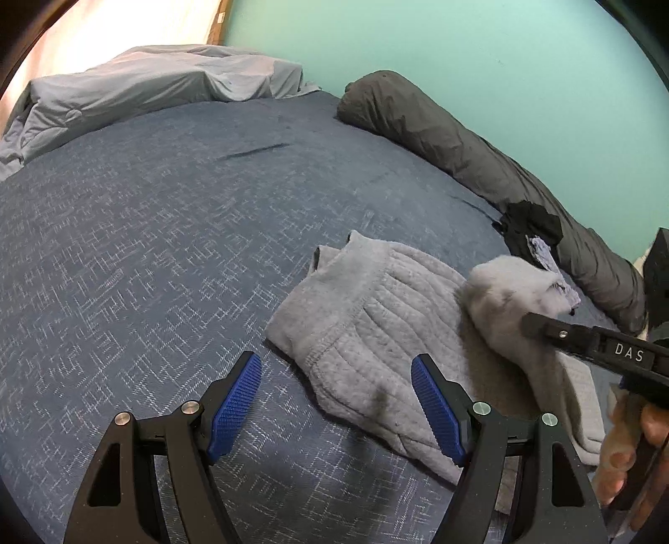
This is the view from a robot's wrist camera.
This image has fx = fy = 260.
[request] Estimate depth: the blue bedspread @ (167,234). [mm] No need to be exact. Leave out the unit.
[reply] 200
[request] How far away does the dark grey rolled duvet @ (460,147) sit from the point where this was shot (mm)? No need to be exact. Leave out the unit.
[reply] 690
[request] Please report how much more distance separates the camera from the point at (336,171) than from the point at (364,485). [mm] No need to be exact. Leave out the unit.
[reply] 309
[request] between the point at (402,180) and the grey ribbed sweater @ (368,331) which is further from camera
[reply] point at (402,180)
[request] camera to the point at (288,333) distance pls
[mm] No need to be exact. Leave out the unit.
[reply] 158
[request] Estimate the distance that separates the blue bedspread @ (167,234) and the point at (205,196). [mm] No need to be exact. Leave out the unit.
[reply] 78
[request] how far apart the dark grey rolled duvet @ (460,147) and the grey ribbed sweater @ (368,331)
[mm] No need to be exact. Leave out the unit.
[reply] 805
